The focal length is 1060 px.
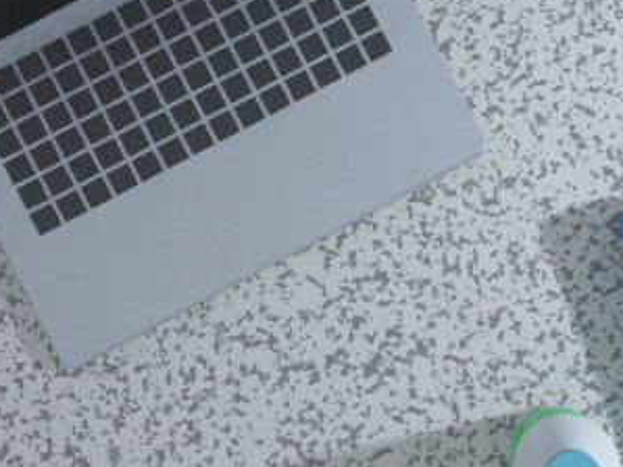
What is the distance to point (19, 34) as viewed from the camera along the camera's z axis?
74.9cm

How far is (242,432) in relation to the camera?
71.6cm

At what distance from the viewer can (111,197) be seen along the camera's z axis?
28.83 inches

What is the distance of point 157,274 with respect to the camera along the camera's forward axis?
28.48 inches

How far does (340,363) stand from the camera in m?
0.710

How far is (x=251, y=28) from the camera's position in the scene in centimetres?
72.9

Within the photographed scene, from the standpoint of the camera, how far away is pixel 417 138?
2.315ft
